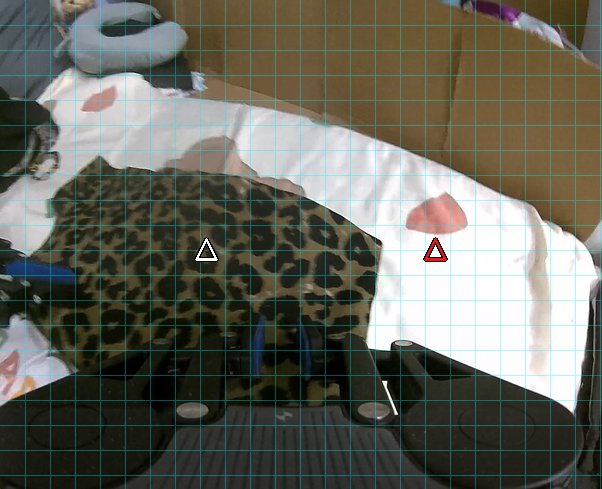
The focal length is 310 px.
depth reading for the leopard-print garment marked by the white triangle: 8 inches
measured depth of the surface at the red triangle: 10 inches
